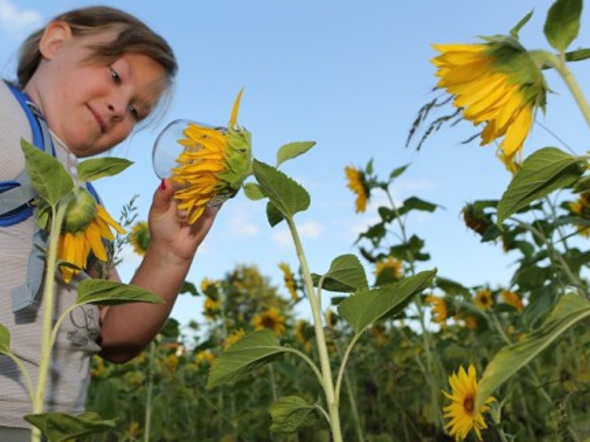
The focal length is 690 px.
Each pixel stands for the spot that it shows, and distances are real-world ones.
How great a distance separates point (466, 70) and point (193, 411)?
3.05 m

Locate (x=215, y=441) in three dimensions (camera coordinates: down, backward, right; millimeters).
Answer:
(947, -2922, -341)

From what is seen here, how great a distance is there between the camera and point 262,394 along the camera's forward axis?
11.7ft

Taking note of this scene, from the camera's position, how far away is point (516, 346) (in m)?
0.58

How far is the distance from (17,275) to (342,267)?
0.70 metres

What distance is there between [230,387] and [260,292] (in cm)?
1647

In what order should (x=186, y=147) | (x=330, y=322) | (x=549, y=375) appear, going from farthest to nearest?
(x=330, y=322) > (x=549, y=375) > (x=186, y=147)

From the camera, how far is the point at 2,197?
1277 mm

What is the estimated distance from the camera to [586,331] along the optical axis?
2.43 m

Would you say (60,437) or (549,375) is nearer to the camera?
(60,437)

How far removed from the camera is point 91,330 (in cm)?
155

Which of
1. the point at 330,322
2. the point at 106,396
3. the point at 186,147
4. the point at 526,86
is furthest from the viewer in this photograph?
the point at 330,322

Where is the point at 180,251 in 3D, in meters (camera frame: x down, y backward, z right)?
(0.07, -1.66, -0.28)

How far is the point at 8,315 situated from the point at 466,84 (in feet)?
3.19

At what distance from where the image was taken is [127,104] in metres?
1.79

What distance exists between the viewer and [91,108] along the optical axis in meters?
1.68

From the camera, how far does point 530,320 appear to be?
1.80 metres

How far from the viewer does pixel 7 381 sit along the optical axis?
129cm

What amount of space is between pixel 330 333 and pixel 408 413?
50 cm

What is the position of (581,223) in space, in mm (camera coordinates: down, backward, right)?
(8, -1906, 777)

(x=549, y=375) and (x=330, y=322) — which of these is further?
(x=330, y=322)

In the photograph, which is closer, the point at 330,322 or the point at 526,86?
the point at 526,86

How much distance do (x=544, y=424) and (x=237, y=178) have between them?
1812 millimetres
